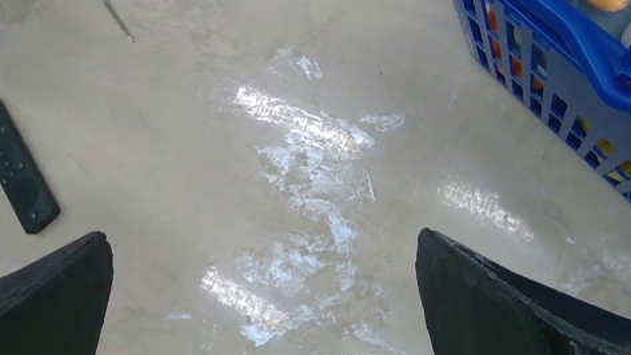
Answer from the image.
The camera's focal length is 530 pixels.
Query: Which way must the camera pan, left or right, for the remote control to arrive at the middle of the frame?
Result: left
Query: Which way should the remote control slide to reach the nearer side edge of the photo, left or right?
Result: left
